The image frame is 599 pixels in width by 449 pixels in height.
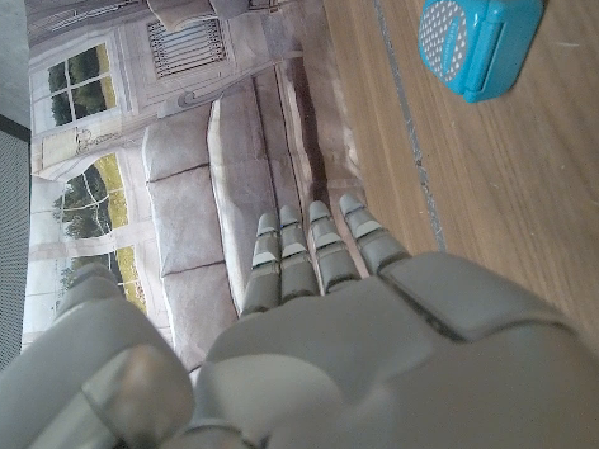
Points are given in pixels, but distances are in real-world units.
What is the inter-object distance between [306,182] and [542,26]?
435 mm

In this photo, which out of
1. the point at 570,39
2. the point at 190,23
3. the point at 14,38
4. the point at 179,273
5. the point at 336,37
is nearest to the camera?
the point at 570,39

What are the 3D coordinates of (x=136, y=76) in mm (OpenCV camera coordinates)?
(-424, -352, 695)

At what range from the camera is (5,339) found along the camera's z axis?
1.076 m

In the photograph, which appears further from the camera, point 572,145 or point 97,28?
point 97,28

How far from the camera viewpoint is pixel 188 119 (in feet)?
1.973

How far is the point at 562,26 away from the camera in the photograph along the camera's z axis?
0.518ft

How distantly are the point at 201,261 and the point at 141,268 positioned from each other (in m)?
0.148

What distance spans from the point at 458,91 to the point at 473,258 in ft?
0.442

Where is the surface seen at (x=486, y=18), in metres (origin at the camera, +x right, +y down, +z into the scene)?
(0.099, -0.102, 0.167)

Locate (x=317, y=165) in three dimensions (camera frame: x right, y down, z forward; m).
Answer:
(0.035, -0.113, 0.600)

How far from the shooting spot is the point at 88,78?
2.302 feet

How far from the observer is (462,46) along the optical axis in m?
0.182

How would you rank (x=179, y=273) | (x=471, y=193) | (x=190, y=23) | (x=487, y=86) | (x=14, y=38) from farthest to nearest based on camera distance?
(x=14, y=38) > (x=190, y=23) > (x=179, y=273) > (x=471, y=193) > (x=487, y=86)

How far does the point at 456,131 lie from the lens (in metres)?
0.260

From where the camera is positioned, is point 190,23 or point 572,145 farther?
point 190,23

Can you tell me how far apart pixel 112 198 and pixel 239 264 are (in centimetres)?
32.9

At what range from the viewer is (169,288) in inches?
21.68

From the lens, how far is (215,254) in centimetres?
54.5

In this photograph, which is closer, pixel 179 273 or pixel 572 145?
pixel 572 145

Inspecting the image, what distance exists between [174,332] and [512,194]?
56.2 centimetres

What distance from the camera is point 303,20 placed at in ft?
2.248

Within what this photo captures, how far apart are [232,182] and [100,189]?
0.336 m
